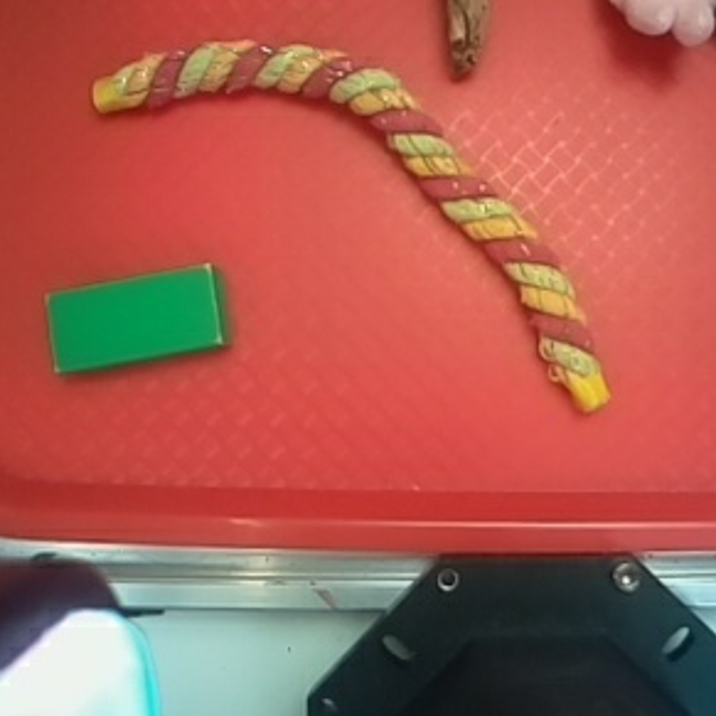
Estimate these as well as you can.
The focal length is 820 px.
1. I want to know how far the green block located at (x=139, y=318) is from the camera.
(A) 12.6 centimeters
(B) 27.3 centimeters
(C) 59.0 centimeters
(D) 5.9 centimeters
B
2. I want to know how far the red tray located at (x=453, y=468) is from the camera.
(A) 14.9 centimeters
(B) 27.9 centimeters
B
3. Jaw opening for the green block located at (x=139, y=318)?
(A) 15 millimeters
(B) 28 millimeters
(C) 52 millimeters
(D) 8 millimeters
B
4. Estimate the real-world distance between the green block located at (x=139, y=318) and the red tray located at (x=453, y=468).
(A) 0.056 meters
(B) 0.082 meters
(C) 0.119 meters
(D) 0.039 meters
C
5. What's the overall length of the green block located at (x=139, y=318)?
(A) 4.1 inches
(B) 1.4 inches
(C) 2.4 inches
C
